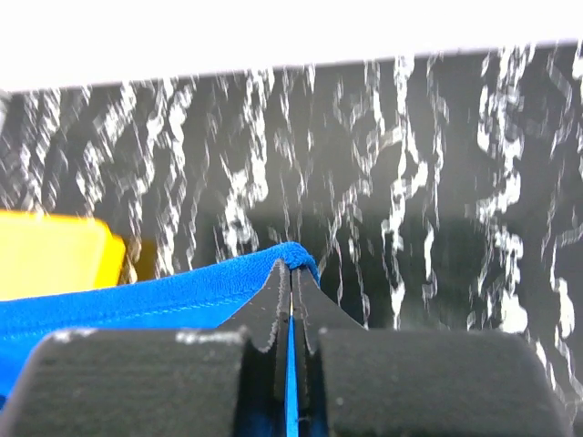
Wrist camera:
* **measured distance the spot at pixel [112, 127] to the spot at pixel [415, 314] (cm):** 55.6
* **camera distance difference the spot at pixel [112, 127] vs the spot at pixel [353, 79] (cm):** 8.2
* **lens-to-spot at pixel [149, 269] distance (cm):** 51.5
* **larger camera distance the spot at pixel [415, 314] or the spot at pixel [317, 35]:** spot at pixel [317, 35]
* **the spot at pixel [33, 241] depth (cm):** 56.4
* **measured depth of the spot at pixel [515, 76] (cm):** 46.4
